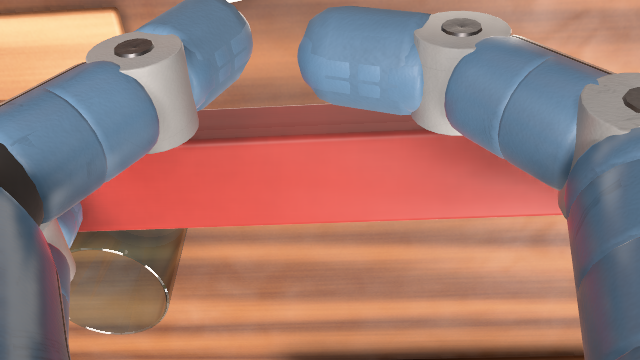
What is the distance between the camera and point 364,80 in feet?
0.345

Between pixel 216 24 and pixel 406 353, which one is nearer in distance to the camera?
pixel 216 24

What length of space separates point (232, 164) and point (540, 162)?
71mm

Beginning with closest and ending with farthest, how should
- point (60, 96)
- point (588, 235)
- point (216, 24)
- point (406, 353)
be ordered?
point (588, 235)
point (60, 96)
point (216, 24)
point (406, 353)

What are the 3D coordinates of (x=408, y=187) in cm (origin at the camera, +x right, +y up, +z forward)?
(2.0, -0.2, 13.7)

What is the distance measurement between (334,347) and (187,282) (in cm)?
13.0

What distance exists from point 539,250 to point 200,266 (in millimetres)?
239

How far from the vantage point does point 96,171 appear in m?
0.092

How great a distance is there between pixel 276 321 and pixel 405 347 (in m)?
0.106

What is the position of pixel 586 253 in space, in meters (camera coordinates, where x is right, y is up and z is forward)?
(0.029, -0.008, 0.065)

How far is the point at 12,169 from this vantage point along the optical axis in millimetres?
81

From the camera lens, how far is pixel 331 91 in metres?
0.110

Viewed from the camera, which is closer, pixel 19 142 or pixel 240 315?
pixel 19 142

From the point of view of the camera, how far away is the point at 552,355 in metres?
0.488

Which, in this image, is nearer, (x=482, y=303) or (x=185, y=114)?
(x=185, y=114)

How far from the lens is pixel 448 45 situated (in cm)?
9.6

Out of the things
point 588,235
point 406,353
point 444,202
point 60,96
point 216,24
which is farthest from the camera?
point 406,353

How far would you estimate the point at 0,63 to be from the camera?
337 mm

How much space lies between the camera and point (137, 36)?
0.107 metres

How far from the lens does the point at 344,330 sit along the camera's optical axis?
0.476 m

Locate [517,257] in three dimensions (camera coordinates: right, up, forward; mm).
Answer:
(138, -54, 426)

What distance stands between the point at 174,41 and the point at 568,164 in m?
0.066

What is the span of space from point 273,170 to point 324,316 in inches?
13.71
